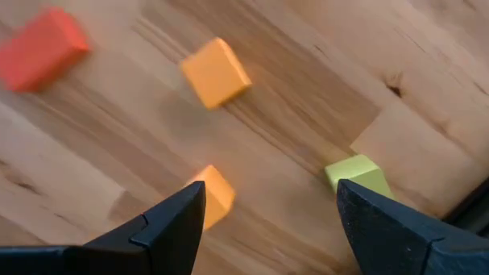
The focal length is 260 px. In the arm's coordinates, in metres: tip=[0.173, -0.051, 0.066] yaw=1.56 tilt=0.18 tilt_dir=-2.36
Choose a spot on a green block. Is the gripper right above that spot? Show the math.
Green block: at (358, 175)
Going straight down, the gripper lands at: (278, 145)
Error right in the image: about 0.048 m
Error up in the image: about -0.009 m
Image right, in the arm's axes = (cos(yaw), sin(yaw)) = (cos(1.56), sin(1.56)) = (0.011, 1.000)
Image up, in the arm's axes = (-sin(yaw), cos(yaw)) = (-1.000, 0.011)
Move = error right * image right + error up * image up = 0.048 * (0.011, 1.000) + (-0.009) * (-1.000, 0.011) = (0.010, 0.048) m
New position = tip + move = (0.173, -0.051) + (0.010, 0.048) = (0.183, -0.003) m
Distance to move = sqrt(0.010^2 + 0.048^2) = 0.049 m
Lined up (within 0.02 m)? 0.049 >= 0.02, so no
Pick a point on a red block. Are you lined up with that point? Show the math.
Red block: at (35, 49)
Going straight down, the gripper lands at: (278, 145)
Error right in the image: about -0.161 m
Error up in the image: about 0.066 m
Image right, in the arm's axes = (cos(yaw), sin(yaw)) = (cos(1.56), sin(1.56)) = (0.011, 1.000)
Image up, in the arm's axes = (-sin(yaw), cos(yaw)) = (-1.000, 0.011)
Move = error right * image right + error up * image up = -0.161 * (0.011, 1.000) + 0.066 * (-1.000, 0.011) = (-0.068, -0.160) m
New position = tip + move = (0.173, -0.051) + (-0.068, -0.160) = (0.105, -0.211) m
Distance to move = sqrt((-0.068)^2 + (-0.160)^2) = 0.174 m
Lined up (within 0.02 m)? 0.174 >= 0.02, so no
